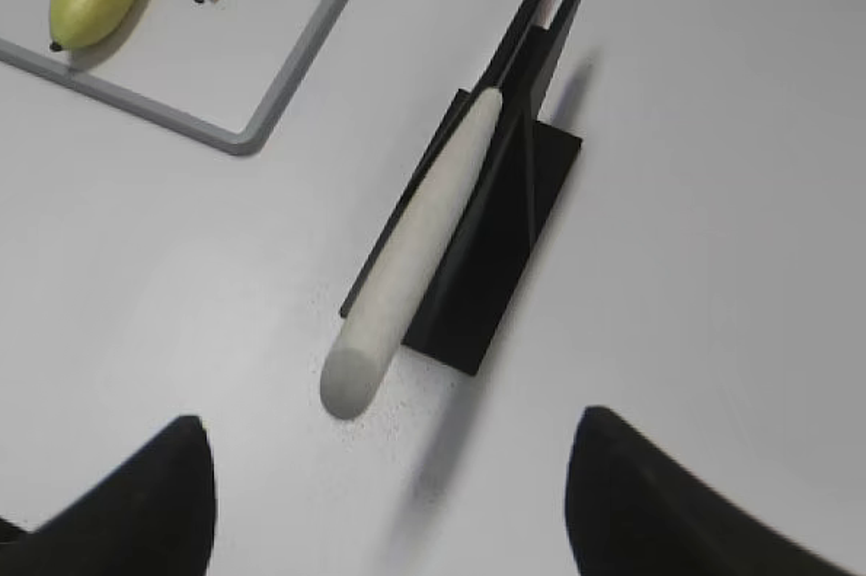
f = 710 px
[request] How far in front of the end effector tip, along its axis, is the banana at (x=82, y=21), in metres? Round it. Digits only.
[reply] 0.33
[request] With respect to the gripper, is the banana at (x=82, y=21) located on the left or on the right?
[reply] left
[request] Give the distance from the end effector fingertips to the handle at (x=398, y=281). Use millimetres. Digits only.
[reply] 111
